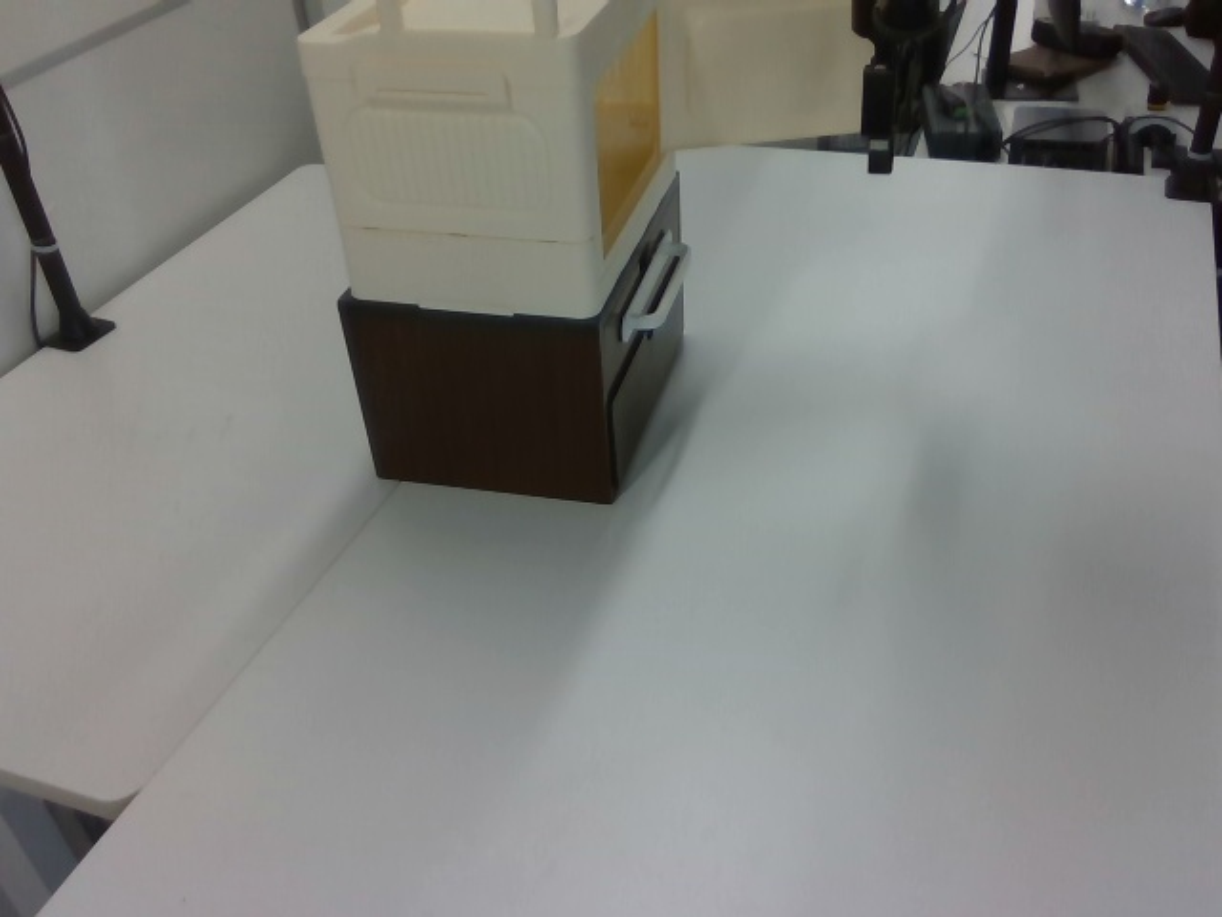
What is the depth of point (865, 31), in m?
1.006
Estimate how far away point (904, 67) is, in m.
1.024
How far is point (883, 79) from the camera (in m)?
0.990
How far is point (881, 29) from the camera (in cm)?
99.5
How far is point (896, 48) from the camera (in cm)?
100.1
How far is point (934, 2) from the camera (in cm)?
98.8
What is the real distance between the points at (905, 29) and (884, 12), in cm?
2.3
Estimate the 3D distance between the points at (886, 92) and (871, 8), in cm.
7.2
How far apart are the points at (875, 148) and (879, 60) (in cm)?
7.5
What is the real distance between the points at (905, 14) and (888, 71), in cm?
4.9
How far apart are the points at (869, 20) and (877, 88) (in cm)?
6.0
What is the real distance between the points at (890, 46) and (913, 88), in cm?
10.6
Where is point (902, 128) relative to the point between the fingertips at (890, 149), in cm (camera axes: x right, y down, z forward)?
1.8, -2.8, 2.8
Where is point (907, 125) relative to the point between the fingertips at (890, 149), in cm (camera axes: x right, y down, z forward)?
2.2, -3.0, 2.3
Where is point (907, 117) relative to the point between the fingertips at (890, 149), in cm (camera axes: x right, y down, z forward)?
2.1, -3.6, 1.9
